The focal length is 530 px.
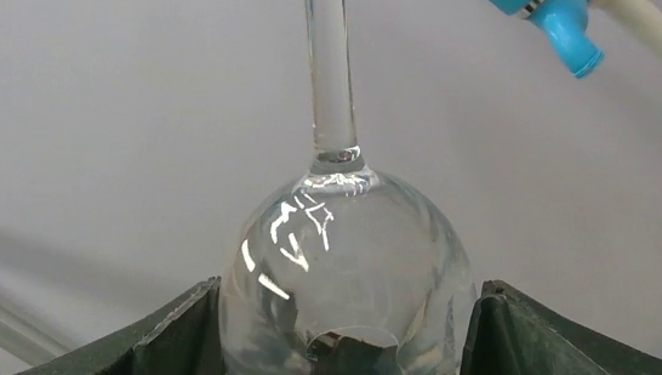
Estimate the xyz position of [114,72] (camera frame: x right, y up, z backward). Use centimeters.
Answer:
(-22.7, 12.1, -56.4)

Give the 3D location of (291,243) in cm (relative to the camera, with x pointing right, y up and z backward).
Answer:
(-0.8, -1.2, -11.3)

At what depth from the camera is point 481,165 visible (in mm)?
578

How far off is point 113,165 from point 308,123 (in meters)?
0.219

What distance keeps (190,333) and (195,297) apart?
0.016 m

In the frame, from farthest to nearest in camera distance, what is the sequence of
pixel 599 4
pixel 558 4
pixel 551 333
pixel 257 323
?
pixel 599 4
pixel 558 4
pixel 257 323
pixel 551 333

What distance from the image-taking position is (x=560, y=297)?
613mm

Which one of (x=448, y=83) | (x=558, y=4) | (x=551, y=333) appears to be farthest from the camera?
(x=448, y=83)

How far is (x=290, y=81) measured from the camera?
1.844 ft

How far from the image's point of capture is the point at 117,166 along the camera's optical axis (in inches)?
23.18

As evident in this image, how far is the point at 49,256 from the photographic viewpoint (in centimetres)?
61.5

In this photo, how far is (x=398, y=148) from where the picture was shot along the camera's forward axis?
22.68 inches

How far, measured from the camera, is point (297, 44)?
55.3 centimetres

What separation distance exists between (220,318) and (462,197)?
1.620 feet

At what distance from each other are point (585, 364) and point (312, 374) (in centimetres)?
5.6

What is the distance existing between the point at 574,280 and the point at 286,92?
15.67 inches

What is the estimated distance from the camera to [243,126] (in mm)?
575

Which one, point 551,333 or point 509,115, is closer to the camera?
point 551,333

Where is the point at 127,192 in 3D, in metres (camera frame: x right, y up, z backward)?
(-0.224, -0.005, -0.596)

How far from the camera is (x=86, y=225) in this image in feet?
1.987

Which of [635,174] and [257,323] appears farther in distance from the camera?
[635,174]

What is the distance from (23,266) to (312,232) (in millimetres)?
618

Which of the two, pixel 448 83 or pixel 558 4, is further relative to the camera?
pixel 448 83
